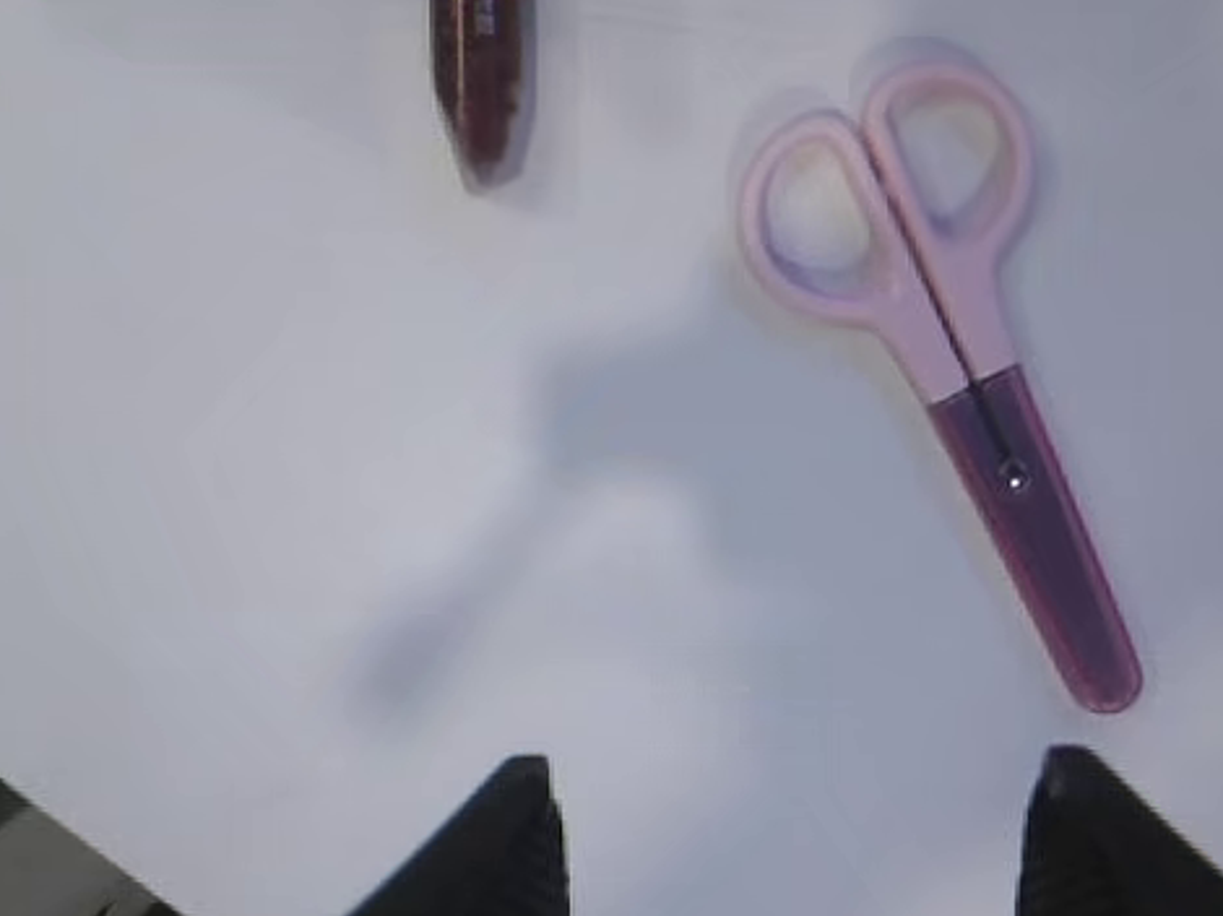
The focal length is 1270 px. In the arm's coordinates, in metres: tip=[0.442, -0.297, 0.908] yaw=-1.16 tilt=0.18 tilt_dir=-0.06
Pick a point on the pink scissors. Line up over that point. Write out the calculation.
Pink scissors: pixel (919, 290)
Spot straight below the gripper: (724, 496)
Gap right in the image ~ 0.035 m
Gap up in the image ~ 0.037 m
Image right, in the arm's axes = (cos(yaw), sin(yaw)) = (cos(-1.16), sin(-1.16)) = (0.399, -0.917)
Image up, in the arm's axes = (-sin(yaw), cos(yaw)) = (0.917, 0.399)
Move = gap right * image right + gap up * image up = 0.035 * (0.399, -0.917) + 0.037 * (0.917, 0.399) = (0.048, -0.017) m
New position = tip + move = (0.442, -0.297) + (0.048, -0.017) = (0.490, -0.314) m
Length of the move = sqrt(0.048**2 + (-0.017)**2) = 0.051 m
Lined up already (within 0.02 m)? 0.051 >= 0.02, so no
